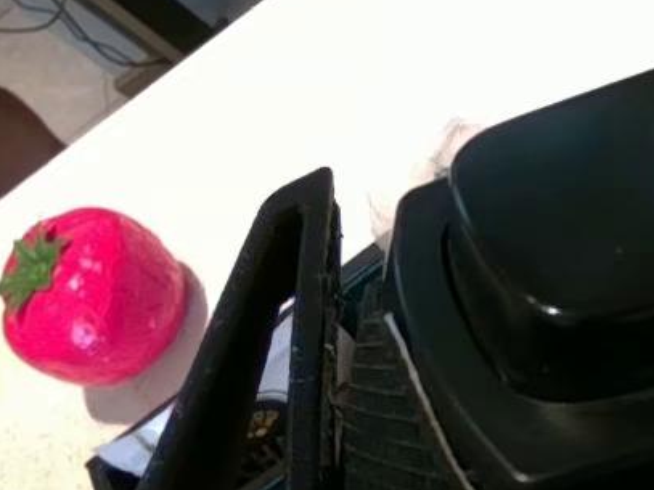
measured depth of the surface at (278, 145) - 47.8 centimeters
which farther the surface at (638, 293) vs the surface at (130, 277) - The surface at (130, 277)
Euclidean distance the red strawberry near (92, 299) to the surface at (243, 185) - 9.3 centimeters
